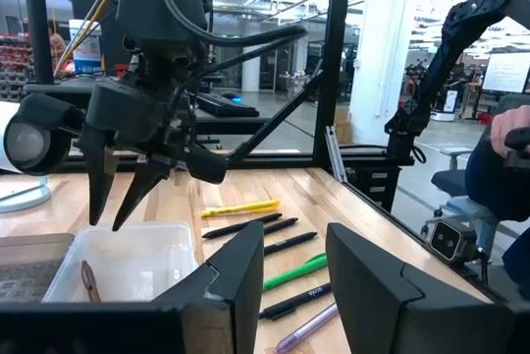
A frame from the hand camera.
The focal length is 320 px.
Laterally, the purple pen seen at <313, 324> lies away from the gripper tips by 1.4 inches right.
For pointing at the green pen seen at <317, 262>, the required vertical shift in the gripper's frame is down.
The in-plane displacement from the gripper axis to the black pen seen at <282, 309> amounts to 0.2 inches right and 7.7 inches down.
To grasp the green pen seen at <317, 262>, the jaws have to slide right.
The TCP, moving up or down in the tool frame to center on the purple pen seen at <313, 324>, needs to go 7.6 inches down.
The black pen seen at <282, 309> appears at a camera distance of 13.6 inches.
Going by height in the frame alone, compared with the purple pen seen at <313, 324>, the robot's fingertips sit higher.
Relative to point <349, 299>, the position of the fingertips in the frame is higher.
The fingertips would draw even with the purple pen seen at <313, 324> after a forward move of 6.1 inches.
